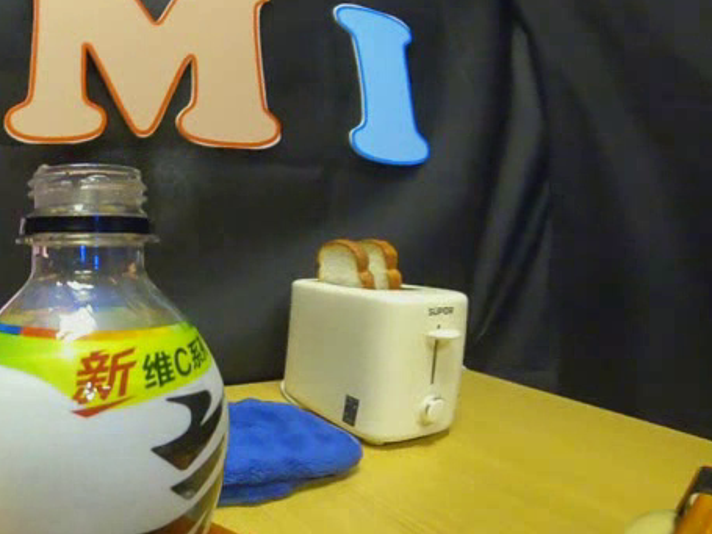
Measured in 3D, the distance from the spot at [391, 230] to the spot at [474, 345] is 0.31 metres.
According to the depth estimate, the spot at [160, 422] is 0.07 metres from the camera.
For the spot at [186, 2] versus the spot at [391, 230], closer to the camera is the spot at [186, 2].
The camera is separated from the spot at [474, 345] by 0.95 metres.
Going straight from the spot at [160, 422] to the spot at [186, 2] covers 0.71 metres.
